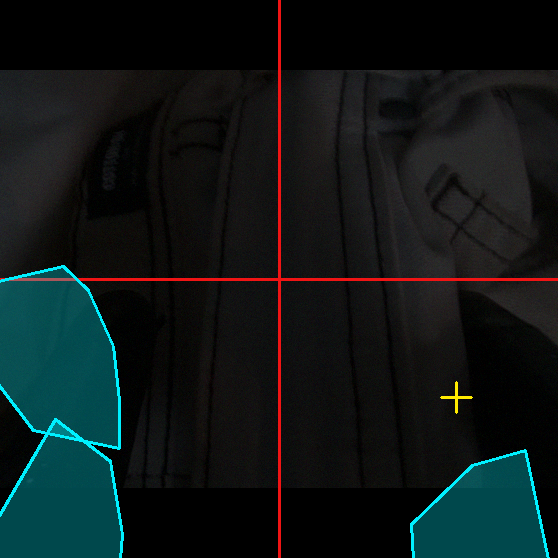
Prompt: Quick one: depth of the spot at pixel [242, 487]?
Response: About 6.8 cm from the camera.

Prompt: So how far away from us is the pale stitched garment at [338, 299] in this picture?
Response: Roughly 7.6 cm from the viewpoint.

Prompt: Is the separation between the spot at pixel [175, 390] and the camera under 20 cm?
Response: Yes

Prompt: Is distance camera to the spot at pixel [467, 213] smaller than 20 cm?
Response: Yes

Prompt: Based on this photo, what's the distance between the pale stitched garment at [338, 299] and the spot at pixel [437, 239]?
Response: My estimate is 2.2 cm.

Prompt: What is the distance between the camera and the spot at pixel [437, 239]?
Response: 8.3 cm from the camera.

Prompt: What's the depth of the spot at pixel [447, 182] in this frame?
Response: Approximately 9.0 cm.

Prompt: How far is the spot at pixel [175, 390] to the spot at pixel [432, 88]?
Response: They're about 7.9 cm apart.

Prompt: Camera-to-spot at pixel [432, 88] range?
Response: Somewhere near 9.3 cm.

